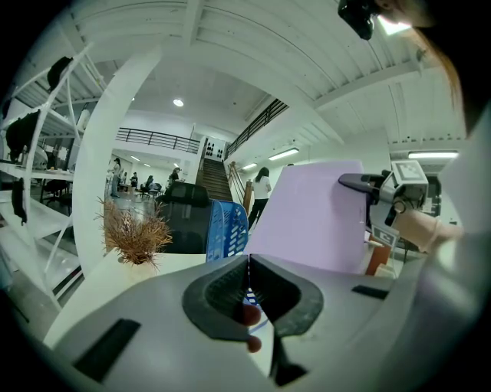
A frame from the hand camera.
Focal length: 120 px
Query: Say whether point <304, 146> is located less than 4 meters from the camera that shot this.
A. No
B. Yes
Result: B. Yes
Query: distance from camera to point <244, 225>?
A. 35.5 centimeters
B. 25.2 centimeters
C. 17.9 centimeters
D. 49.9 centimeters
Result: A. 35.5 centimeters
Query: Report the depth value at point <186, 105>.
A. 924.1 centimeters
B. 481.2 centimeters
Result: B. 481.2 centimeters
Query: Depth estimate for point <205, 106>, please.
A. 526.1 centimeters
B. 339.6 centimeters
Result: A. 526.1 centimeters
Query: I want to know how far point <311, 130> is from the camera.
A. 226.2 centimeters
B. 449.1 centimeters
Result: A. 226.2 centimeters
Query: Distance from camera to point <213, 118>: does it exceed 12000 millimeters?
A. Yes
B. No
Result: B. No
